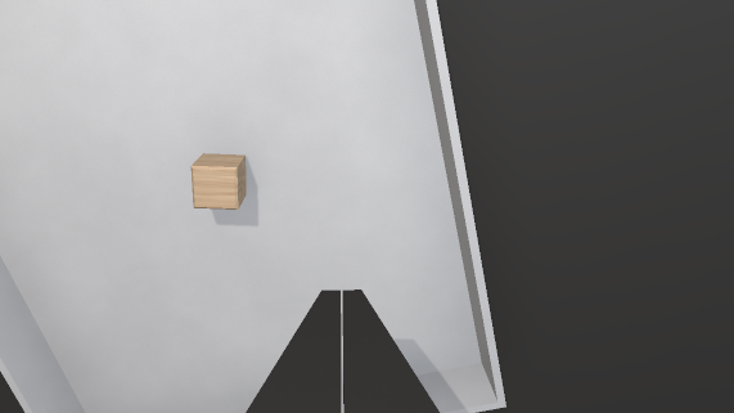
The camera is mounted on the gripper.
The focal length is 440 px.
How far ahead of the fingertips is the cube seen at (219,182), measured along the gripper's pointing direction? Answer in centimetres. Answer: Approx. 6.5 centimetres.
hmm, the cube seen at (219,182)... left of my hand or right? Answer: It's left for the cube seen at (219,182).
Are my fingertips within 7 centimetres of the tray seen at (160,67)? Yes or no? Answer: No.
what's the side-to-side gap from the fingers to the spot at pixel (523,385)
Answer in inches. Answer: Probably 4.6 inches to the right.
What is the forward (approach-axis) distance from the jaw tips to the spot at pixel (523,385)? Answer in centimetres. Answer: Roughly 8.7 centimetres ahead of the tips.
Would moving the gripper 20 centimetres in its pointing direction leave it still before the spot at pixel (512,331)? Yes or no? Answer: No.
